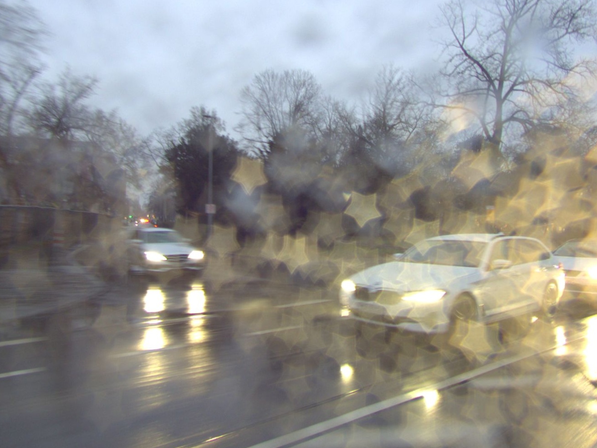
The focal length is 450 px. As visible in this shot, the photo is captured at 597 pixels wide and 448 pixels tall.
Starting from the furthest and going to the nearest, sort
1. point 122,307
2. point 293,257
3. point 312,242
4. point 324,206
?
point 324,206 → point 312,242 → point 293,257 → point 122,307

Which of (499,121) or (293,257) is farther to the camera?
(499,121)

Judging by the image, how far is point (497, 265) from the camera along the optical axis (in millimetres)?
7172

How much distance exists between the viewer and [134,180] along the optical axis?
2700 inches

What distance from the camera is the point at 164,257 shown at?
1378cm

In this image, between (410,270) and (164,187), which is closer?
(410,270)

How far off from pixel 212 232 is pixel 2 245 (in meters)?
14.4

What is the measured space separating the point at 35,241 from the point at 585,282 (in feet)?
85.8

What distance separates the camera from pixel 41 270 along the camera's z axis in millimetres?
13660

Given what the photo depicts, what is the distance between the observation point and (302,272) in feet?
88.3

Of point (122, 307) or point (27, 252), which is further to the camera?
point (27, 252)

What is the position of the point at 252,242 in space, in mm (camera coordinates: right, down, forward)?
(-2976, 1151, 28886)

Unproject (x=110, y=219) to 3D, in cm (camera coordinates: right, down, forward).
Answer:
(-2389, -51, 5586)

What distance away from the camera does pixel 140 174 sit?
64.6m

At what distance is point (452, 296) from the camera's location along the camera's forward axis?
6.30 meters

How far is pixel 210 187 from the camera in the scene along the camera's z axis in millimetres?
41206

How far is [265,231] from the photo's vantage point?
30348 mm

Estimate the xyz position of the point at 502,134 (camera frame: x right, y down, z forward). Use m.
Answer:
(16.22, -6.84, 37.65)

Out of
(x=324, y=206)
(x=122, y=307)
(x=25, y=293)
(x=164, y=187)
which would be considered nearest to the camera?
(x=122, y=307)

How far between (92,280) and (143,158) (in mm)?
57810

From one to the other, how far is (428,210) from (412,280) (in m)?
55.9

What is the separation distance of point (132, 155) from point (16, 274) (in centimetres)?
5272

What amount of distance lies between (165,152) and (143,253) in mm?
30804
